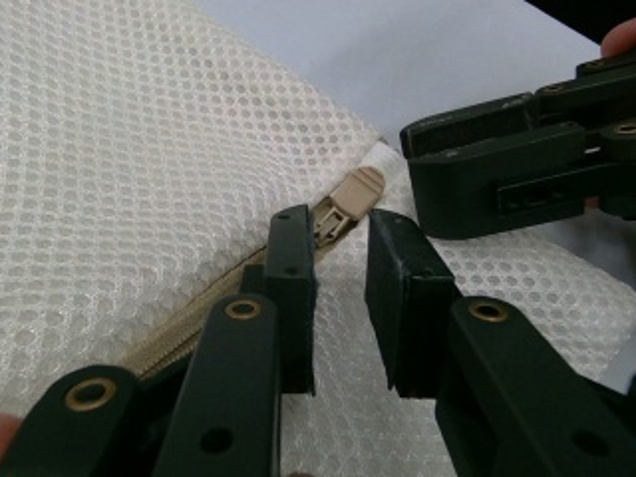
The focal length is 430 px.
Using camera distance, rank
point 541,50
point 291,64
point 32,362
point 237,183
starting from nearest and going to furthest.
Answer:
point 32,362
point 237,183
point 291,64
point 541,50

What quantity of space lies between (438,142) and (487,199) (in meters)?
0.028

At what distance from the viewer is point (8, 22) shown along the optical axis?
123mm

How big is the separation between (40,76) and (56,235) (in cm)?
5.5

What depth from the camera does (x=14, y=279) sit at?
0.087m

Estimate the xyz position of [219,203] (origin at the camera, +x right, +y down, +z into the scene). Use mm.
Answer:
(-24, -9, 106)

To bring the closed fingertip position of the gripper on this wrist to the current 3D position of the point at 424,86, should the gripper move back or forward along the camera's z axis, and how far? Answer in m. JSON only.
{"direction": "forward", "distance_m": 0.066}

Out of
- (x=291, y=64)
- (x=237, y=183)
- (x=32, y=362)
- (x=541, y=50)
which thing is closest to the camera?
(x=32, y=362)

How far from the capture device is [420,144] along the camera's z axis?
12.2cm

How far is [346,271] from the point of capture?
105mm

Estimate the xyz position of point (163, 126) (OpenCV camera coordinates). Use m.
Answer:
(-0.047, -0.034, 0.130)

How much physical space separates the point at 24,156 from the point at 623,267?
0.643 feet

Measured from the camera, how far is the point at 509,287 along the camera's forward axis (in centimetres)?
10.4

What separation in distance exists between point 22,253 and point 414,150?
0.098 metres

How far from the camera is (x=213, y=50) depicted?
141 millimetres

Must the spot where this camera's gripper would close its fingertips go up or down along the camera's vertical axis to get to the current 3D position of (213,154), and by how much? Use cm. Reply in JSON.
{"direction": "up", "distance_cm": 2.8}

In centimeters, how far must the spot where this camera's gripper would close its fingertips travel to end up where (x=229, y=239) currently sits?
2.7

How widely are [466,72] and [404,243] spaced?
0.137 m

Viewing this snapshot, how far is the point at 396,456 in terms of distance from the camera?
9.1 cm

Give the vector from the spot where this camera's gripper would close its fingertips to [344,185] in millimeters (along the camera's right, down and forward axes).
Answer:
(3, -16, 5)

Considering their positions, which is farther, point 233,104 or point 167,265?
point 233,104

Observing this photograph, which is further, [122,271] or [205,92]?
[205,92]

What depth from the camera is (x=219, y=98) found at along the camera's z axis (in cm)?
13.8

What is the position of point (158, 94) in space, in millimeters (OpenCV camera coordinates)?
(-51, -46, 134)

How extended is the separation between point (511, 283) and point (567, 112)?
58 millimetres

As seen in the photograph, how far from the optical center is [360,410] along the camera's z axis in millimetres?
92

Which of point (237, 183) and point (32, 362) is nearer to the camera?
point (32, 362)
